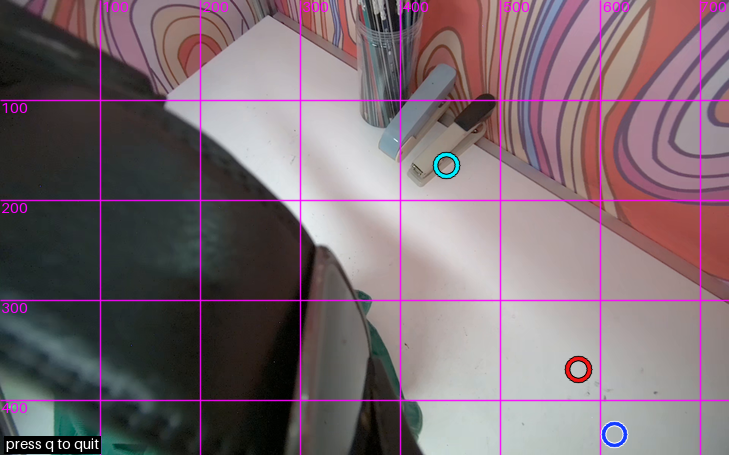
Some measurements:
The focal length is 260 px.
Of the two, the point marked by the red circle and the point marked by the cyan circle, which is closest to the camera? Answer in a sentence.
The point marked by the red circle is the nearer one.

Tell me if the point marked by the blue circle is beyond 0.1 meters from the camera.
yes

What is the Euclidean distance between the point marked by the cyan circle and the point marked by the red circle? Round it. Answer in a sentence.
My estimate is 0.30 meters.

